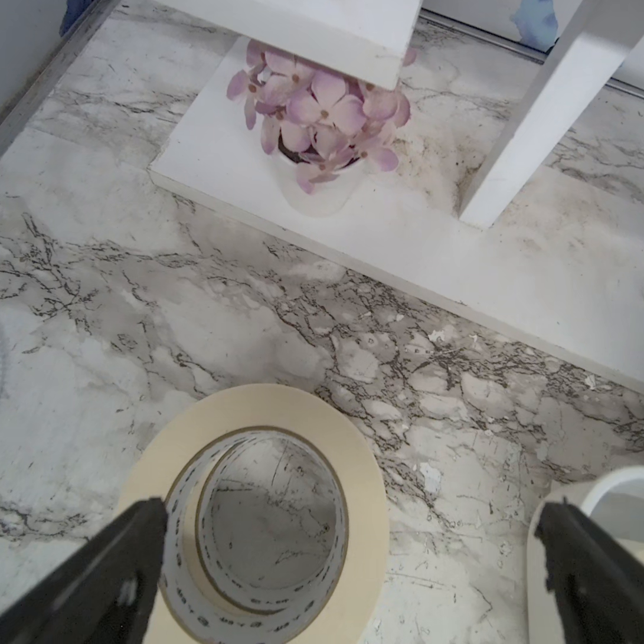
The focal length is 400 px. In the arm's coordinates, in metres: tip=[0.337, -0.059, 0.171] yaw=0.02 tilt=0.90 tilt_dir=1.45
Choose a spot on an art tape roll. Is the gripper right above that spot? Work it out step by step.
Art tape roll: at (211, 608)
Going straight down, the gripper lands at: (307, 500)
Error right in the image: about -0.045 m
Error up in the image: about -0.040 m
Image right, in the arm's axes = (cos(yaw), sin(yaw)) = (cos(0.02), sin(0.02)) = (1.000, 0.020)
Image up, in the arm's axes = (-sin(yaw), cos(yaw)) = (-0.020, 1.000)
Move = error right * image right + error up * image up = -0.045 * (1.000, 0.020) + (-0.040) * (-0.020, 1.000) = (-0.044, -0.041) m
Goal = tip + move = (0.337, -0.059) + (-0.044, -0.041) = (0.293, -0.100) m
Distance to move = sqrt((-0.044)^2 + (-0.041)^2) = 0.060 m
Lined up (within 0.02 m)? 0.060 >= 0.02, so no
